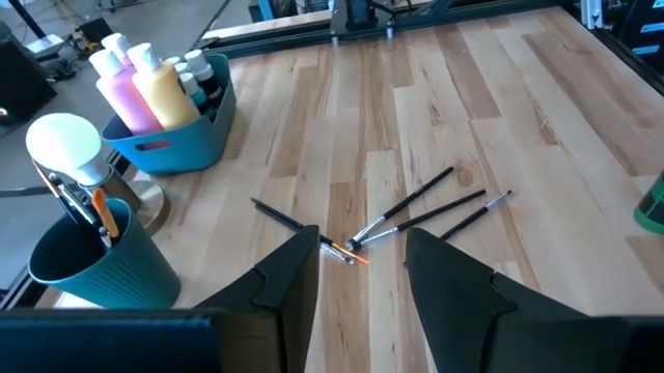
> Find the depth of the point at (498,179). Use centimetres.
~36.0 cm
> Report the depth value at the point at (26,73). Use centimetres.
~284.0 cm
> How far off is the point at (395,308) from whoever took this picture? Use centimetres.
~28.7 cm
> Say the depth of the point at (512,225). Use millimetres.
~320 mm
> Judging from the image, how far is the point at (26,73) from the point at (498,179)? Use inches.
~152.4 in
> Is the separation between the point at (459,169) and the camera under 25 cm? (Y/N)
N
